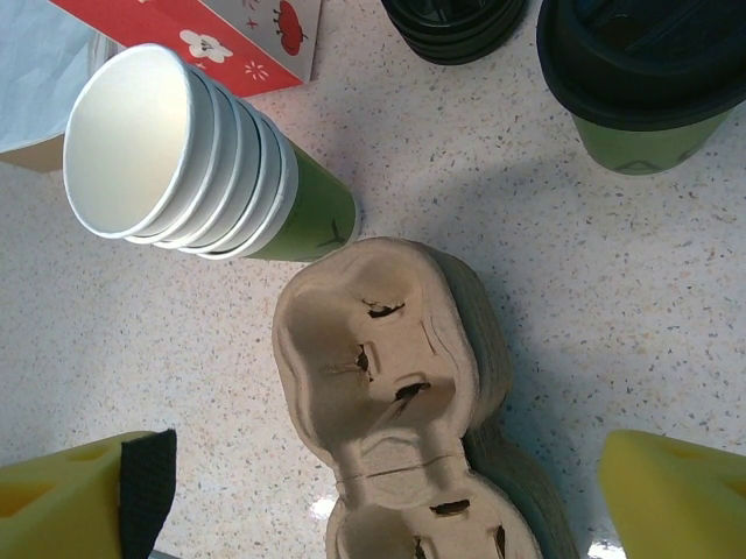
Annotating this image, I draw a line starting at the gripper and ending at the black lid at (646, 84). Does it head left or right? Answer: Right
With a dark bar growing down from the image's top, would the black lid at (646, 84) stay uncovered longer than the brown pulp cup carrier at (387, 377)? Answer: No
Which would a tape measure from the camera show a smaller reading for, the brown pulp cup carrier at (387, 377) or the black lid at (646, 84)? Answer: The black lid
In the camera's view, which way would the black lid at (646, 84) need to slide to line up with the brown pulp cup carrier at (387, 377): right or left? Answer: Left
